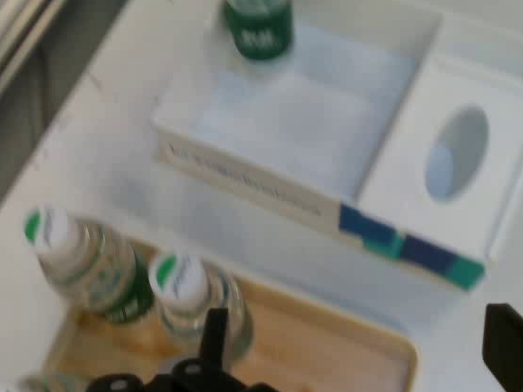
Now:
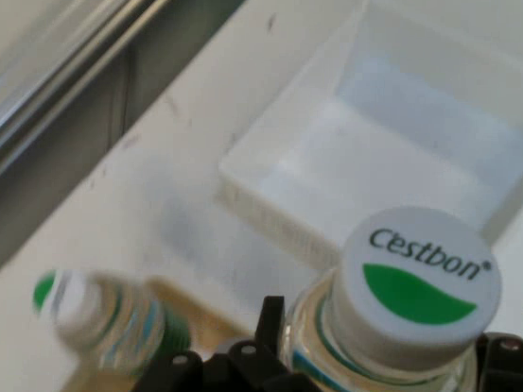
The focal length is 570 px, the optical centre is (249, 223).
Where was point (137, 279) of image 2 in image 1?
hidden
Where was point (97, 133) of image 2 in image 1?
[21, 133]
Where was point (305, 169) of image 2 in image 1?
[228, 119]
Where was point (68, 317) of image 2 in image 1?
[58, 245]
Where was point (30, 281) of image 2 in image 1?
out of view
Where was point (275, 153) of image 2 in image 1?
[199, 109]
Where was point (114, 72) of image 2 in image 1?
[28, 71]
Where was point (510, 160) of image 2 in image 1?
[394, 82]
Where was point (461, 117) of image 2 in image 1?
[349, 54]
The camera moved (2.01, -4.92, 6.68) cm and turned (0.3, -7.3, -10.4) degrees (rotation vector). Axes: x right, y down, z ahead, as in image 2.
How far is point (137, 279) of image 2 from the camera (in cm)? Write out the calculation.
Same point in image 1: hidden, so can't triangulate
Estimated depth ~ 49.1 cm
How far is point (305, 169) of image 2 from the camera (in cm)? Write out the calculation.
Same point in image 1: (228, 119)
Lens distortion: small
Corrected for the turn = (228, 119) rotated by (-0.3, 7.3, 10.4) degrees = (319, 126)
Parallax in y = 126 - 169 = -43 px
Pixels from centre = 126 - 223 = -97 px
Depth = (focal length * move down - pixels from centre * move ahead) / parallax = (570 * (-4.92) - (-97) * 6.68) / (-43) = (-2804.4 - (-647.96)) / (-43) = -2156.44 / (-43) = 50.1 cm
